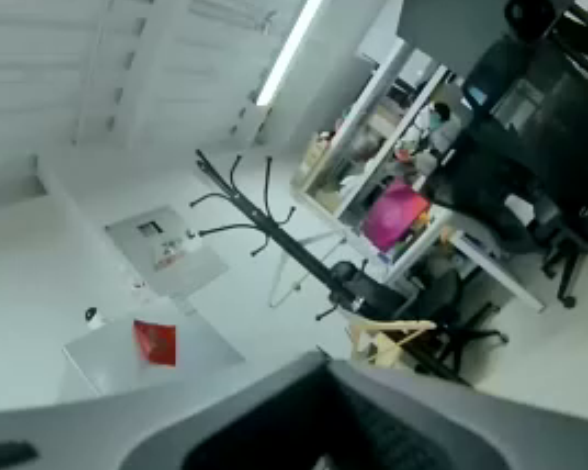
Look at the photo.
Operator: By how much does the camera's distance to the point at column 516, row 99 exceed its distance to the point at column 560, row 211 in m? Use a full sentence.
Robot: The range offset of the point at column 516, row 99 beyond the point at column 560, row 211 is 0.26 m.
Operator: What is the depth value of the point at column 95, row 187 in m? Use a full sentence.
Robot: The point at column 95, row 187 sits 1.87 m from the camera.
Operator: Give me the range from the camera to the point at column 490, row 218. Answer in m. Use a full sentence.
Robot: The distance between the lens and the point at column 490, row 218 is 1.51 m.
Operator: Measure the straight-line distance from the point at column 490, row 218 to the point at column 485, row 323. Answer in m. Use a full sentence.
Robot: The distance separating the point at column 490, row 218 and the point at column 485, row 323 is roughly 1.04 m.
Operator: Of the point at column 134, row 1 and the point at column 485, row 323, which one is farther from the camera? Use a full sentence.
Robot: Of the point at column 485, row 323 and the point at column 134, row 1, the one with the larger depth is the point at column 485, row 323.
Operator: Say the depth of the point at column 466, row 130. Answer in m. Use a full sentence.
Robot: The depth of the point at column 466, row 130 is 1.28 m.
